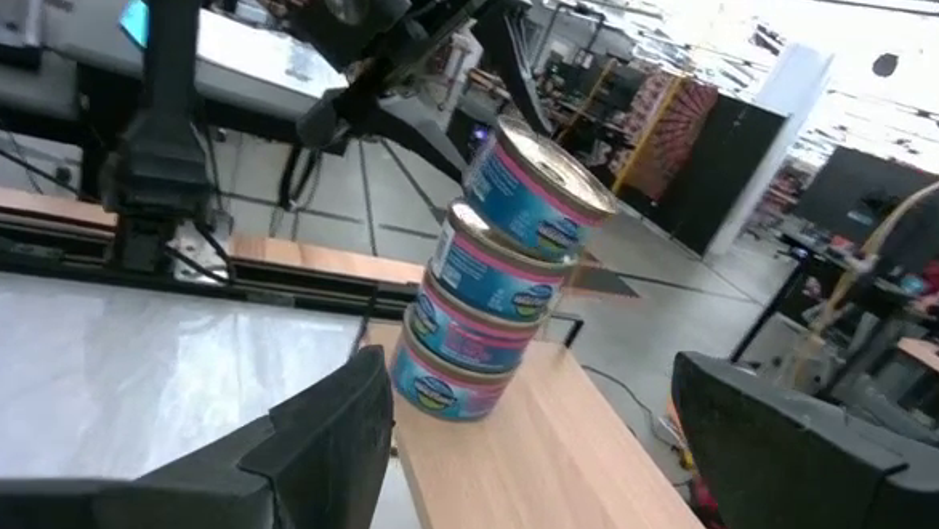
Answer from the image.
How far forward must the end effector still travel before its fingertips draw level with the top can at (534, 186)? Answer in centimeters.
17.6 cm
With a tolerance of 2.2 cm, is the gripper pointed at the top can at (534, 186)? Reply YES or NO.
YES
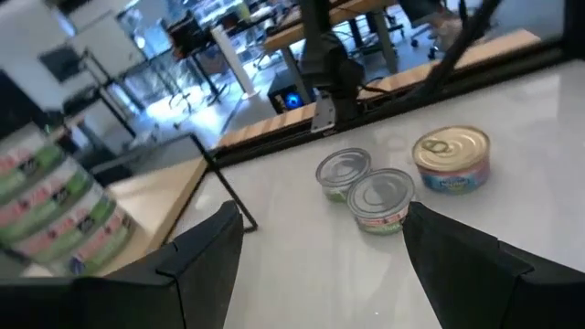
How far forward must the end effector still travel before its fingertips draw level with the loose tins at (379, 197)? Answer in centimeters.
22.7 cm
